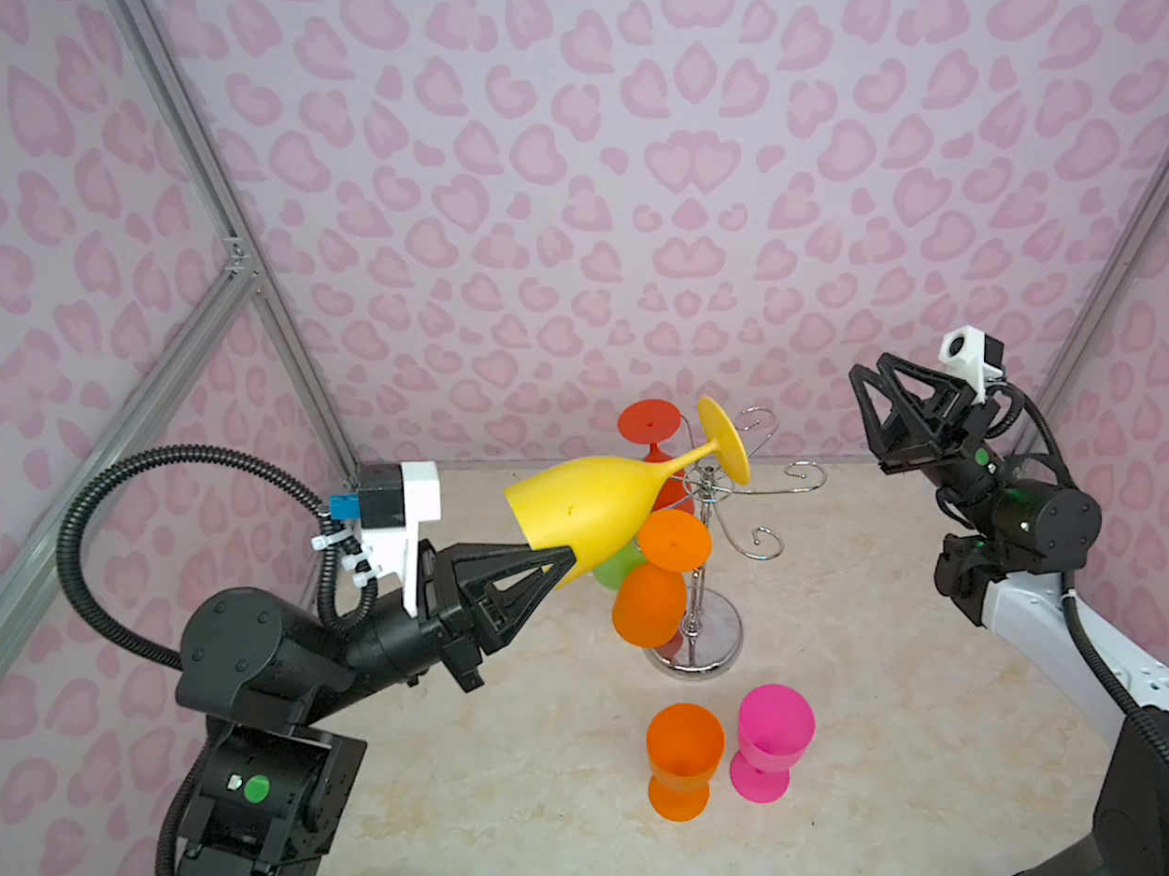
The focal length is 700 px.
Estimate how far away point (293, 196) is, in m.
0.90
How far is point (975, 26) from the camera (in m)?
0.78
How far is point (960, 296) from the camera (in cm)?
102.1
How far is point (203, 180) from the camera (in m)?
0.85
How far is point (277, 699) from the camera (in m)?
0.40
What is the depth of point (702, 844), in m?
0.83
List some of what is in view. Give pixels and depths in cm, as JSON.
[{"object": "pink plastic wine glass", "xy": [774, 721], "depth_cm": 76.1}]
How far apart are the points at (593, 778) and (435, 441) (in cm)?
65.5
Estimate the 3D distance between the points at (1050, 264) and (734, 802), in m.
0.85
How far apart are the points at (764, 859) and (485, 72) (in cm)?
97.2
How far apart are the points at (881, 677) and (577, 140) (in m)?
0.81
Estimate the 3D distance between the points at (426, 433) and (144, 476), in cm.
85.8
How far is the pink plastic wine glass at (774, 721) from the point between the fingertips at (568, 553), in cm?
38.9
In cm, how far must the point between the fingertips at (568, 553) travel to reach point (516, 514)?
4.5
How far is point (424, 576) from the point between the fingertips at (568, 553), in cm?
9.6
